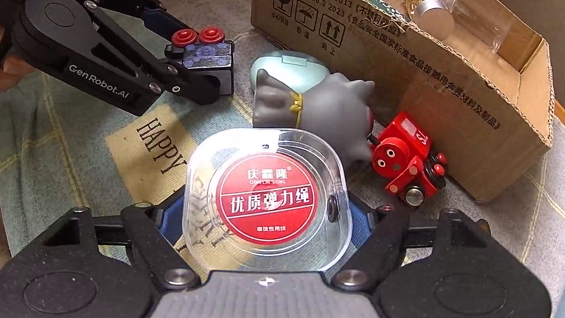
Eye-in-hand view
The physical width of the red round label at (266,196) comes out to 1.6 inches.
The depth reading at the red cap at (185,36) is 7.9 inches.
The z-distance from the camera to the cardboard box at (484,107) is 5.2 inches.
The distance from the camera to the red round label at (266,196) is 4.5 inches.
